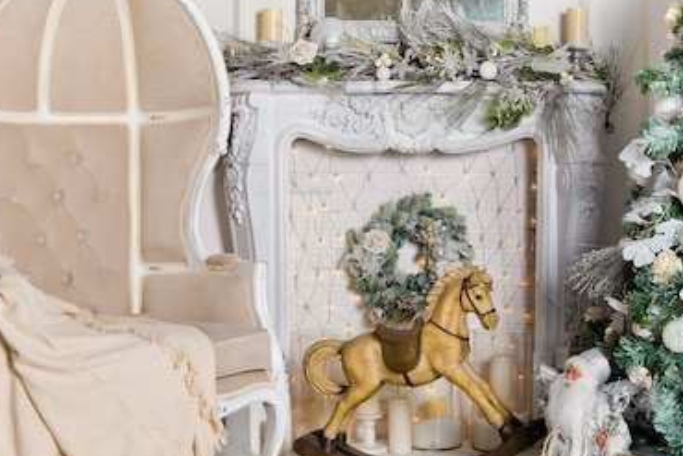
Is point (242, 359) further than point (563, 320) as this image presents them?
No

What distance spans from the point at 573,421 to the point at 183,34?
172 centimetres

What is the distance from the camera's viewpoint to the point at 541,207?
4090 millimetres

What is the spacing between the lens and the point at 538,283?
13.6 feet

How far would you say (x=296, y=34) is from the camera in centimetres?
422

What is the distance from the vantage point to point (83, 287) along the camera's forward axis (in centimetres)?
379

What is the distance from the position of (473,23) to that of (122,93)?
1.19 m

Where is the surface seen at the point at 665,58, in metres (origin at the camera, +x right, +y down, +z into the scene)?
(0.90, -0.47, 3.26)

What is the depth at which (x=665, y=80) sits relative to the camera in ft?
10.4

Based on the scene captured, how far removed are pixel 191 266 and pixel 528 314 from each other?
126cm

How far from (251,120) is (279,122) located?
0.31ft

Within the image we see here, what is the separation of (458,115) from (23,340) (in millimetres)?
1761

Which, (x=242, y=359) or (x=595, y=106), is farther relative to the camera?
(x=595, y=106)

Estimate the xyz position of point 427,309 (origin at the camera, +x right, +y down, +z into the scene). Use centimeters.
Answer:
(27, 26, 379)

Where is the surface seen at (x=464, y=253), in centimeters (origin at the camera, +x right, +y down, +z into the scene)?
(44, 9, 421)

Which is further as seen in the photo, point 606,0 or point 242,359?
point 606,0

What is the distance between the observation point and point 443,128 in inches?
160

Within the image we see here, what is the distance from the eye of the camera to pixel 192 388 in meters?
3.07

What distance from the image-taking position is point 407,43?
158 inches

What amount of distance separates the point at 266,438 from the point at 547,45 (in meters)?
1.62

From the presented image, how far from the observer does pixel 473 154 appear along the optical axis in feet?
13.9
